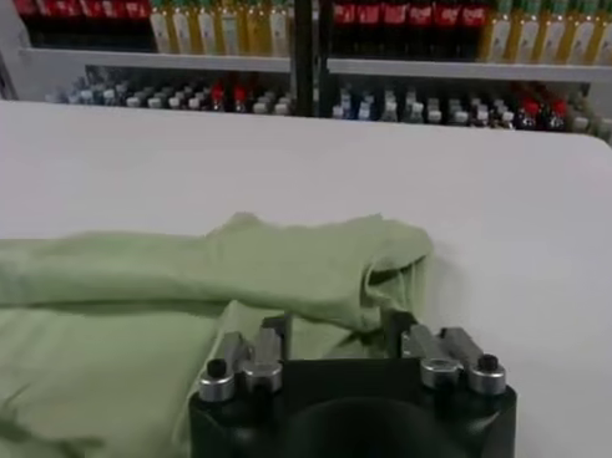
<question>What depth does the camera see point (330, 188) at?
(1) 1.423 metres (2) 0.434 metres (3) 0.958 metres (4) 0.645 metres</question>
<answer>2</answer>
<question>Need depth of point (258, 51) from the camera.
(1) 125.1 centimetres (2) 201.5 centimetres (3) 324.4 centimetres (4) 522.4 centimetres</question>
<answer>1</answer>
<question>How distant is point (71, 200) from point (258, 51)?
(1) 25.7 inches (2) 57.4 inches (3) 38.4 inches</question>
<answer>3</answer>
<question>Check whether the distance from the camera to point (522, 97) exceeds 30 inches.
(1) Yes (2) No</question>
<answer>1</answer>
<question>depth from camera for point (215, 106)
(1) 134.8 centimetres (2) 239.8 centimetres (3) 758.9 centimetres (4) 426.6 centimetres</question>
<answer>1</answer>
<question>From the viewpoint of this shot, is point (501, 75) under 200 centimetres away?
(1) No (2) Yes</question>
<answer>2</answer>
